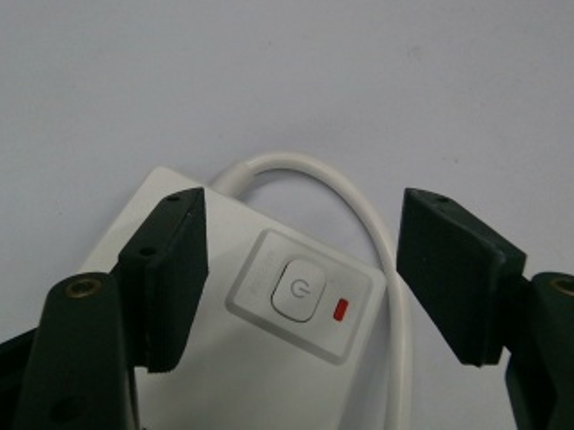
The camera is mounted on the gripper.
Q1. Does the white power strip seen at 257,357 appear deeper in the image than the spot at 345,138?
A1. Nope.

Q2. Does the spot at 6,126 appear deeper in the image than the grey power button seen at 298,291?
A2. Yep.

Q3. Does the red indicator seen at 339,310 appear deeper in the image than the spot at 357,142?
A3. Nope.

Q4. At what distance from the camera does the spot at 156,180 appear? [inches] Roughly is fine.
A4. 5 in.

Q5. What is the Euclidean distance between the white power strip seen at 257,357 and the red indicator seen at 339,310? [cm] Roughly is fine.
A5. 3 cm.

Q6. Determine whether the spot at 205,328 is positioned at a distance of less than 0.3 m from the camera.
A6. Yep.

